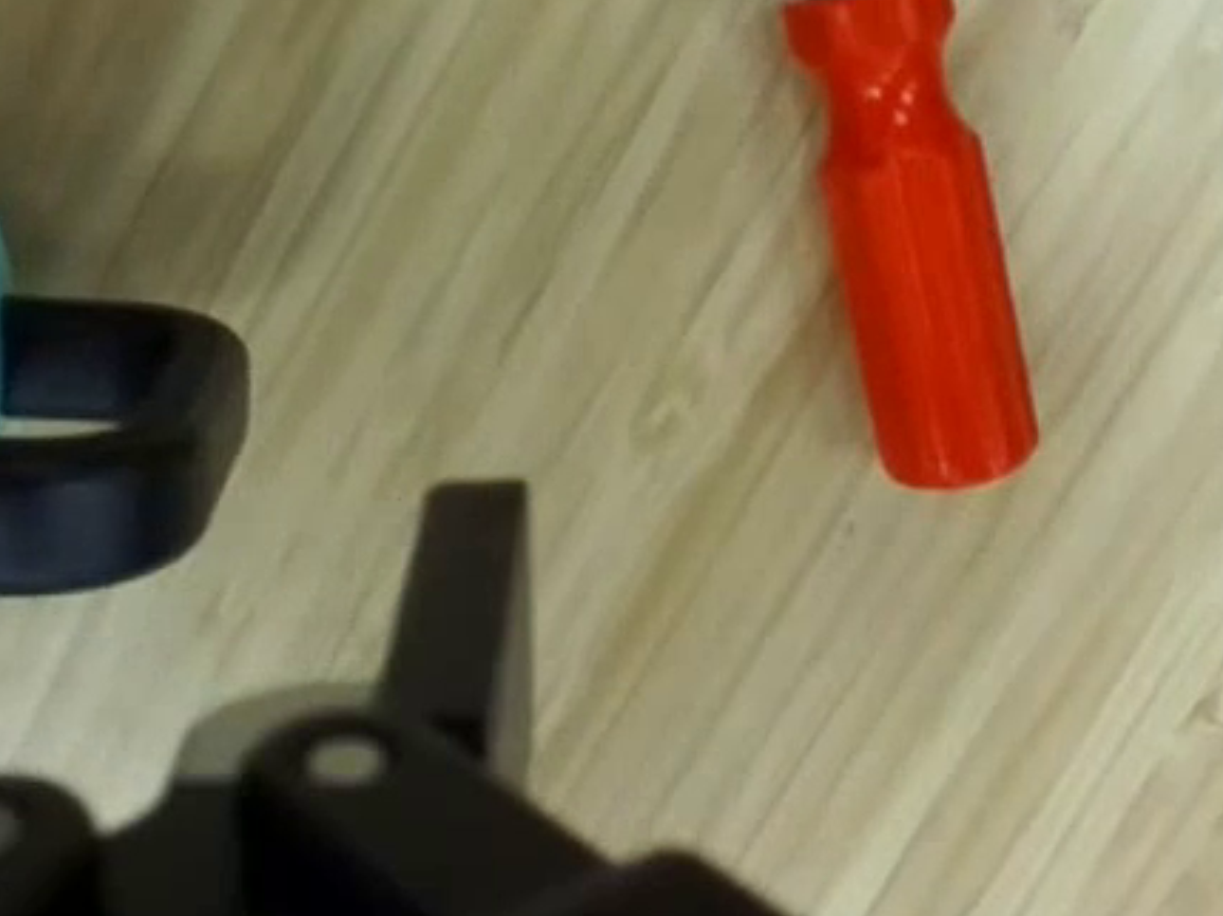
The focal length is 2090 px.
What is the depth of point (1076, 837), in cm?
36.5
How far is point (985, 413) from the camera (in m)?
0.32
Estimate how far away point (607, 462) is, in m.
0.34
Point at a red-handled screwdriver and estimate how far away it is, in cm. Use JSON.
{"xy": [883, 75], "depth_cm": 30.6}
